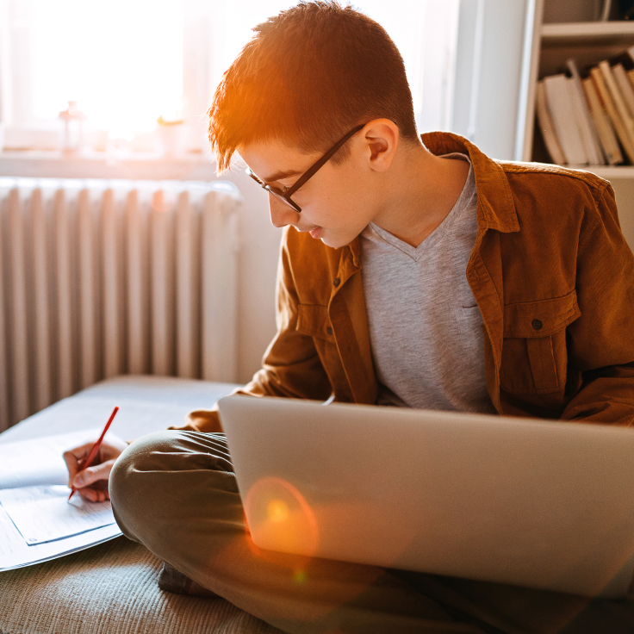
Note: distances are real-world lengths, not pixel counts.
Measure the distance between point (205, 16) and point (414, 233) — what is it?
1.26 meters

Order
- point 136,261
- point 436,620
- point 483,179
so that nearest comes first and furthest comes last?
point 436,620 < point 483,179 < point 136,261

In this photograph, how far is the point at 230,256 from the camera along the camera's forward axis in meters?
1.68

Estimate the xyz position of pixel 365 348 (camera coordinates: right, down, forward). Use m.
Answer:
(0.08, 0.05, 1.01)

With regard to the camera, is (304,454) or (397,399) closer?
(304,454)

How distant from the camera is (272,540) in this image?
62 centimetres

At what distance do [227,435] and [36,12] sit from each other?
1858 mm

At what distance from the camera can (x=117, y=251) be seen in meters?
1.67

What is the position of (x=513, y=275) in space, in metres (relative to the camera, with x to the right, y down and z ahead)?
(0.30, -0.06, 0.90)

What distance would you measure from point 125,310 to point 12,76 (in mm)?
873

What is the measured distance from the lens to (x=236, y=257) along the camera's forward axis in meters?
1.76

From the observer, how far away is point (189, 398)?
1463 millimetres

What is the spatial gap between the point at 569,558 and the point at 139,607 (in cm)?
51

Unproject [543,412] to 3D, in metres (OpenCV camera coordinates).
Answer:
(0.37, 0.16, 0.96)

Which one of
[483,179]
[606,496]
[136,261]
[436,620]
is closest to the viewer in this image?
[606,496]

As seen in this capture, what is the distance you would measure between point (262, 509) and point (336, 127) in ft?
1.68

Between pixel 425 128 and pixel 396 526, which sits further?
pixel 425 128

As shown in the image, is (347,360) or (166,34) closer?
(347,360)

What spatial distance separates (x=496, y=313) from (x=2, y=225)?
4.66 feet

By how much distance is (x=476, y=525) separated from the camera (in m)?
0.53

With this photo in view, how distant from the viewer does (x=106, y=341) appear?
168 centimetres

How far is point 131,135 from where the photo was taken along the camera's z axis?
6.06 ft

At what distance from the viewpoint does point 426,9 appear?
1728 millimetres
